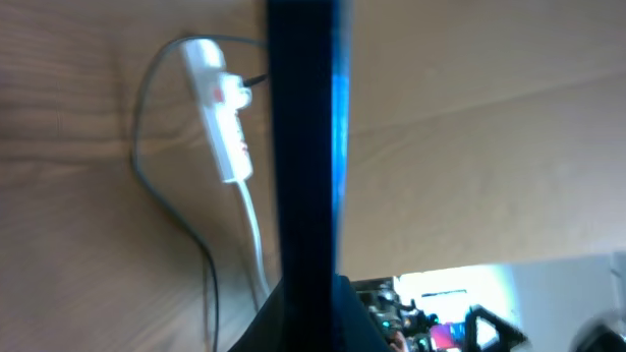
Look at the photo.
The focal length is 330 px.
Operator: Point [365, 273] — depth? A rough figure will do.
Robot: 96 centimetres
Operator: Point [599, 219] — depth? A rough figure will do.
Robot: 77 centimetres
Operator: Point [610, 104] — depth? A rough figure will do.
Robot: 72 centimetres
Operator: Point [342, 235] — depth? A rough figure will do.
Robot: 95 centimetres
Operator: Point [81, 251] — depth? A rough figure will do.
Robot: 26 centimetres
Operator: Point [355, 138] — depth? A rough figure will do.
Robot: 89 centimetres
